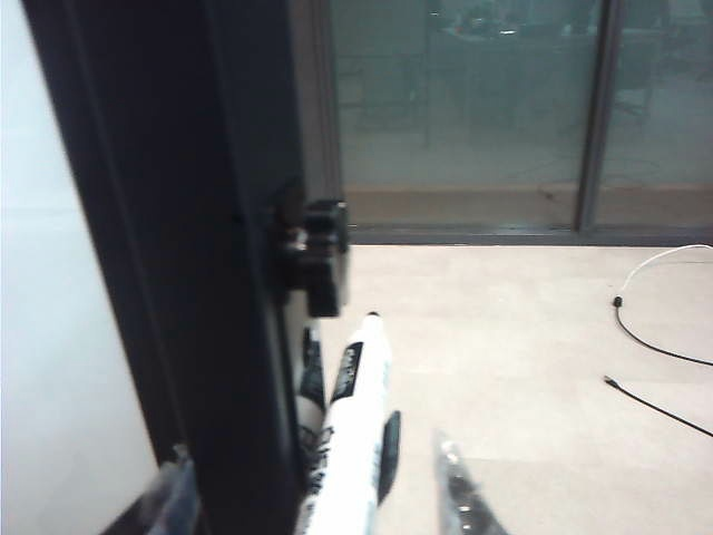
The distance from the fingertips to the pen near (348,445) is 16 mm.
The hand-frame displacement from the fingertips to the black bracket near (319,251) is 1 mm to the right, 38 mm up and 14 mm forward.
